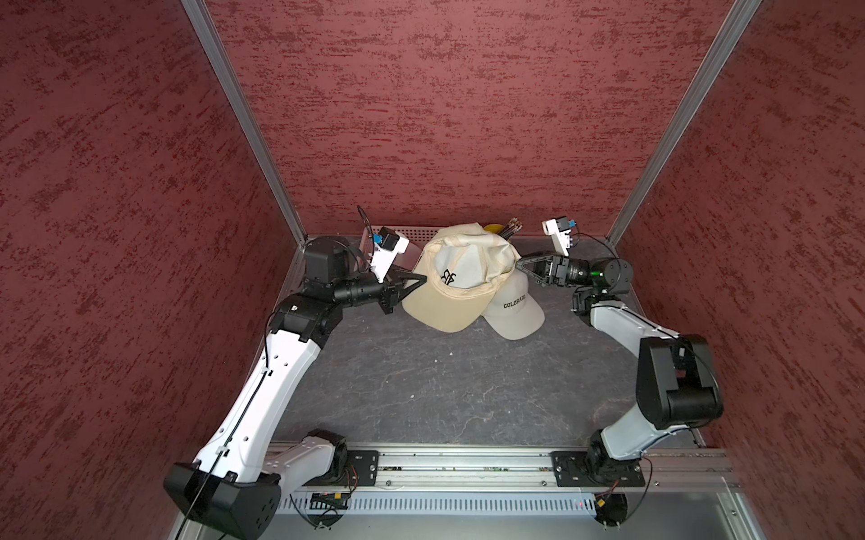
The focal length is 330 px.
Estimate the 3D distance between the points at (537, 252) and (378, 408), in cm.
56.1
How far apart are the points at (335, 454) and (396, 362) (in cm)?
30.4
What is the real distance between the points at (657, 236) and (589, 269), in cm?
50.5
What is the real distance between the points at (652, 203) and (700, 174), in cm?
20.1
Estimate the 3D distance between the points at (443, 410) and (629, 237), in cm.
88.7
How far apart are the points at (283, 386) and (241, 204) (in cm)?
67.9
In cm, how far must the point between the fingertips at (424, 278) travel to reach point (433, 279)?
2.3
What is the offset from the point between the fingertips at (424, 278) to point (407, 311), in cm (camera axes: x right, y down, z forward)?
-3.7, 6.8, 2.0
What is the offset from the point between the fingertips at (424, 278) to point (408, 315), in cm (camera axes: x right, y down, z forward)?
-3.6, 7.8, 3.1
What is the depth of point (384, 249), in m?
0.557
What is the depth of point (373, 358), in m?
0.936
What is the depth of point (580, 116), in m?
0.909
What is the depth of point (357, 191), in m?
1.109
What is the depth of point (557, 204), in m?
1.157
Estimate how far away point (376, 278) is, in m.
0.584
